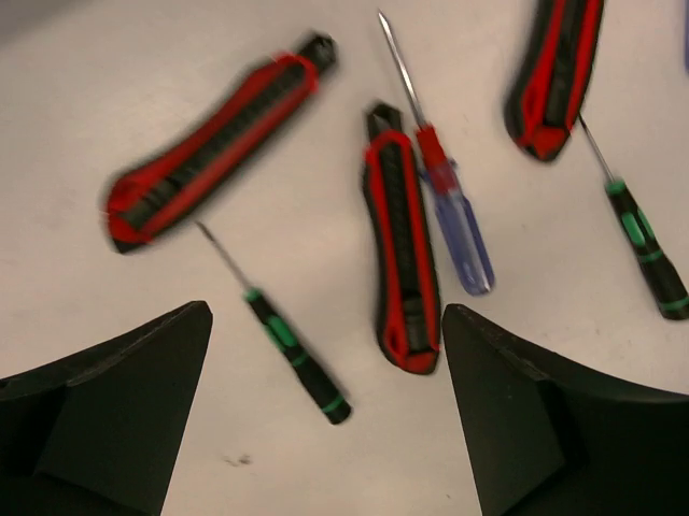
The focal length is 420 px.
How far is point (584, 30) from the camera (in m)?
0.21
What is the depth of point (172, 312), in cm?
13.0
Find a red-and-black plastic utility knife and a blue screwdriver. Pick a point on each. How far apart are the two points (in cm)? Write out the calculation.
Red-and-black plastic utility knife: pixel (407, 321), depth ≈ 24.3 cm
Blue screwdriver: pixel (453, 210), depth ≈ 23.6 cm
Offset in the image plane ≈ 6.8 cm
Depth offset = 24.3 − 23.6 = 0.7 cm
Straight-line distance = √(offset in the image plane² + depth offset²) = √(6.8² + 0.7²) = 6.8 cm
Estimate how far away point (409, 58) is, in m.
0.23
